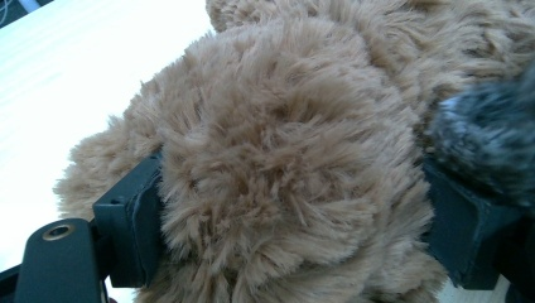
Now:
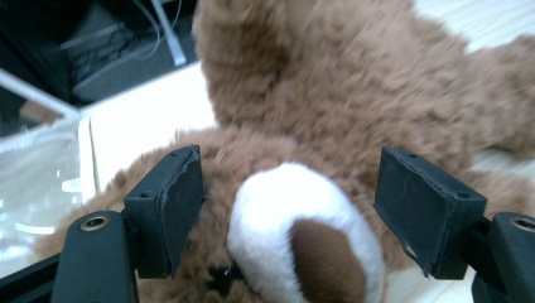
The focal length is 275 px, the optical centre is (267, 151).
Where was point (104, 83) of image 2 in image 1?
out of view
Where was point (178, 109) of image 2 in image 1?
[32, 64]
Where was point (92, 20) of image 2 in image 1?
out of view
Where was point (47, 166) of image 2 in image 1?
out of view
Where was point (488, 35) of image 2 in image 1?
out of view
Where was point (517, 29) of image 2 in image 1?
out of view
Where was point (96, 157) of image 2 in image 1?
out of view
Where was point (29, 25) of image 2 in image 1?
out of view
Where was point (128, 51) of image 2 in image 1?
out of view
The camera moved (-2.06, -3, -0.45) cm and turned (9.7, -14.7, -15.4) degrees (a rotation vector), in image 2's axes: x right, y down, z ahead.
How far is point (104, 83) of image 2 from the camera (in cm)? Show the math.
In image 1: out of view, so can't triangulate
Depth by eye ≈ 166.5 cm
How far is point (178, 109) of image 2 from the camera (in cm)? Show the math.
In image 1: (32, 64)
Lens distortion: small
With the camera's turn undone = (32, 64) rotated by (-9.7, 14.7, 15.4) degrees = (159, 82)
Disparity in y = 82 - 109 = -27 px
Pixels from centre = 82 - 151 = -69 px
Depth = (focal length * move down - pixels from centre * move ahead) / disparity = (275 * (-3) - (-69) * (-0.45)) / (-27) = (-825 - 31.05) / (-27) = -856.05 / (-27) = 31.7 cm
